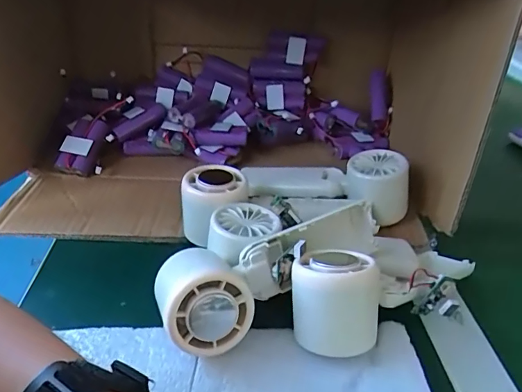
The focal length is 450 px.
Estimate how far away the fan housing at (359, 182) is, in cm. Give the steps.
Endpoints: (247, 187), (408, 187)
Physical size ≈ 15.7 cm
Size in the image = 408 - 247 = 161 px
Depth = focal length * physical size / size in the image = 450 * 15.7 / 161 = 43.9 cm
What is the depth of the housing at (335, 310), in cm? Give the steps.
Endpoints: (336, 249), (337, 358)
Physical size ≈ 7.1 cm
Size in the image = sqrt((337 - 336)^2 + (358 - 249)^2) = 109 px
Depth = focal length * physical size / size in the image = 450 * 7.1 / 109 = 29.3 cm
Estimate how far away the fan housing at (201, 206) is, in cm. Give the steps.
Endpoints: (206, 164), (205, 246)
Physical size ≈ 7.0 cm
Size in the image = sqrt((206 - 205)^2 + (246 - 164)^2) = 82 px
Depth = focal length * physical size / size in the image = 450 * 7.0 / 82 = 38.4 cm
